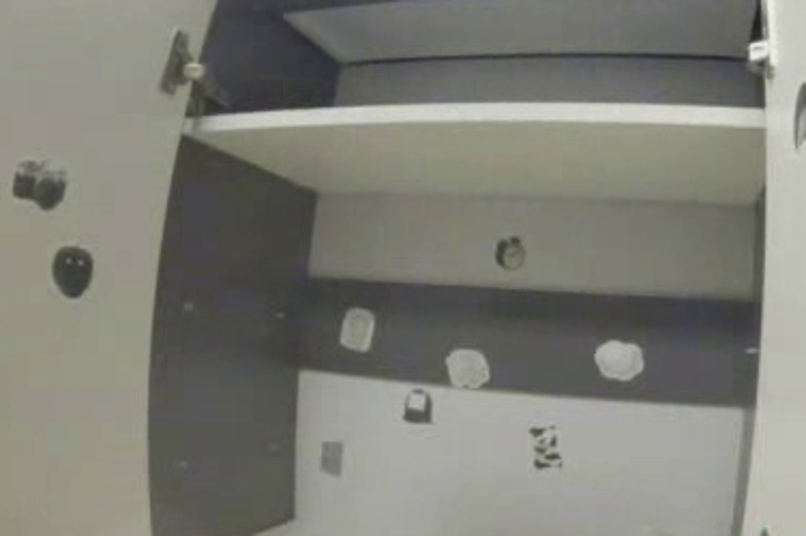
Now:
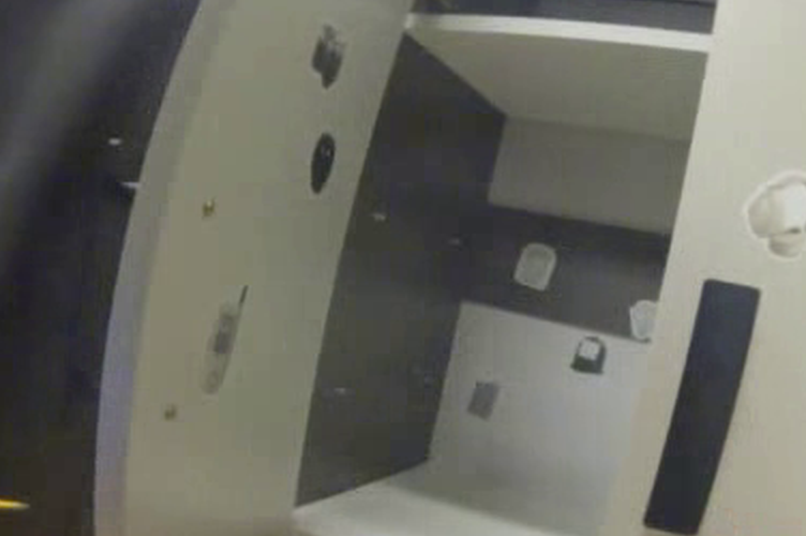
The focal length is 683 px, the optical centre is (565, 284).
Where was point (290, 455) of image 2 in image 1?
[135, 525]
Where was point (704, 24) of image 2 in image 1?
[484, 77]
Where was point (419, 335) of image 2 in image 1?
[262, 405]
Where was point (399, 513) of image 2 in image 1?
out of view
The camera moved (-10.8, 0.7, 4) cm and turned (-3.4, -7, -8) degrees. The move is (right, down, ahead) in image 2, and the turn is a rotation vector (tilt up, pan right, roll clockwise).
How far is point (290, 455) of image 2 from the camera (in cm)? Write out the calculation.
Same point in image 1: (135, 525)
Lens distortion: too large to triangulate
Estimated depth ≈ 44.3 cm
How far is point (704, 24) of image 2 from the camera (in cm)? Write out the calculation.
Same point in image 1: (484, 77)
Lens distortion: too large to triangulate
Estimated depth ≈ 66.2 cm
